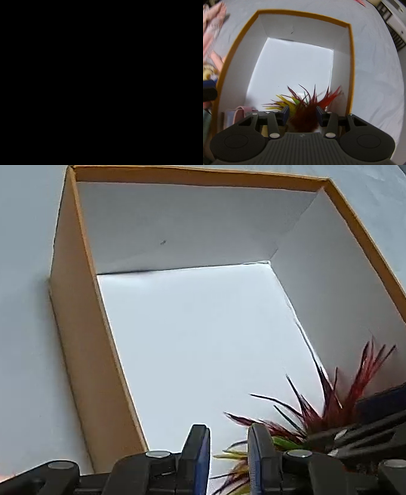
Question: Between pixel (210, 412) and pixel (367, 256), what's the distance? I need it in centimetres. No need to be exact. Tell me briefly.
Answer: It's about 17 centimetres.

Question: What's the camera depth reading for pixel (369, 330)? I need it in centimetres. No need to be exact. Tell me briefly.
Answer: Approximately 33 centimetres.

Question: Along the viewing direction, how far away is pixel (142, 334)? I need it in centimetres. No need to be exact. Tell me briefly.
Answer: The depth is 34 centimetres.

Question: How far is pixel (228, 454) from where the picture was taken? I need it in centimetres. No need to be exact. Tell me briefly.
Answer: Its depth is about 31 centimetres.

Question: what is distance of pixel (369, 301) to the camera
I need it in centimetres. No need to be exact. Tell me briefly.
Answer: Roughly 32 centimetres from the viewpoint.

Question: Does pixel (73, 265) lie farther from the camera than pixel (367, 256)? Return a boolean.
Answer: false

